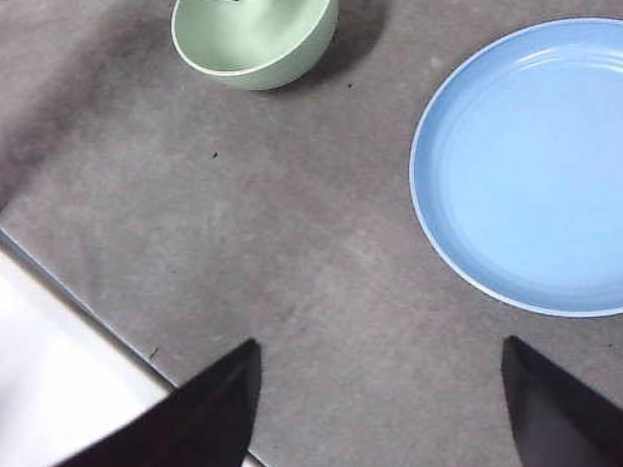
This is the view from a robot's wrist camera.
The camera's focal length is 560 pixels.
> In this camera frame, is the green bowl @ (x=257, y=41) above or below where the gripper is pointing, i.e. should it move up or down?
Go up to aim at the green bowl.
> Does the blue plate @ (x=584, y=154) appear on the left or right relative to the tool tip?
Should be right.
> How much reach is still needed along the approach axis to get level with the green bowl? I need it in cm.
Close to 40.1 cm.
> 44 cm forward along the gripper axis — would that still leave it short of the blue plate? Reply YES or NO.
NO
